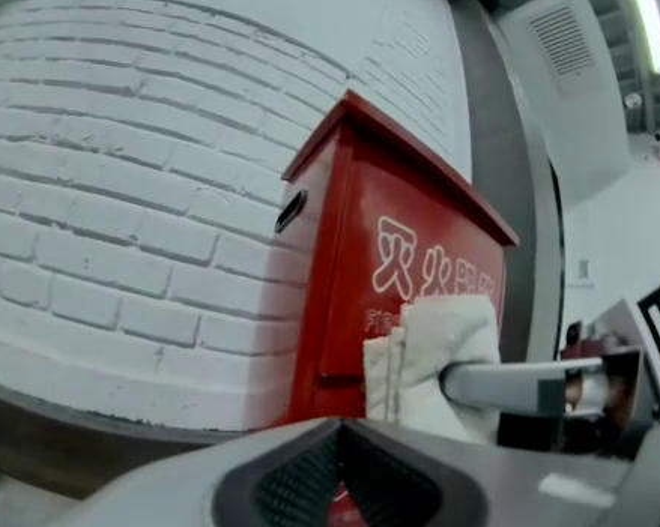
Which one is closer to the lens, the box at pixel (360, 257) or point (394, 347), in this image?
point (394, 347)
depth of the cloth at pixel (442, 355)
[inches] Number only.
5.0
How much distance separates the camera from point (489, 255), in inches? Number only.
11.8
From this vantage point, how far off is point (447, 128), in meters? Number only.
0.715
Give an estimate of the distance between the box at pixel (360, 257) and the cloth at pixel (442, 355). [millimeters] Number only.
94
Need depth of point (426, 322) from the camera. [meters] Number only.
0.139
